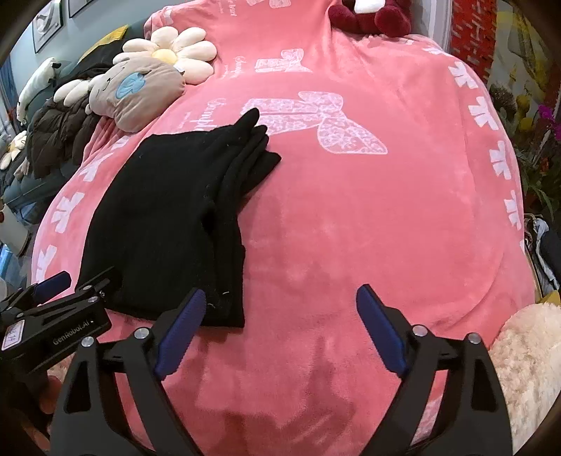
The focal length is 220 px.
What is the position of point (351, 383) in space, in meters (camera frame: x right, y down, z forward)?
(0.056, 0.122, 0.129)

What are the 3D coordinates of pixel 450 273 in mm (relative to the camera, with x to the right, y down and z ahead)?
(177, 48, 169)

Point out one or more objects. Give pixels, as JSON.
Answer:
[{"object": "garment", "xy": [168, 218]}]

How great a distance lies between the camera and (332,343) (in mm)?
146

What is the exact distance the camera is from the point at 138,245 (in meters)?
0.169

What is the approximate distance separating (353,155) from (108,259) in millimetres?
314

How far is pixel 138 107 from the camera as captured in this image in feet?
1.538

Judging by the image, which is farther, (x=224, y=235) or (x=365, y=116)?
(x=365, y=116)

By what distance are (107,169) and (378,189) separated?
1.856ft

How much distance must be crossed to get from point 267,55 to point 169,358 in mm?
1071

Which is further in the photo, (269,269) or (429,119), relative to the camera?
(429,119)

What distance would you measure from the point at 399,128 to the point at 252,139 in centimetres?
30.9

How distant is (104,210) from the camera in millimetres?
178

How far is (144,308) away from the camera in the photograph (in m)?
0.153

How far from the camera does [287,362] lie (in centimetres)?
14.1

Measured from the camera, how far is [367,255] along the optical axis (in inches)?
7.24

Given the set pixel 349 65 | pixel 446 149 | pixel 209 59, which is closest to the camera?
pixel 446 149

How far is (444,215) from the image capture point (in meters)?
0.213
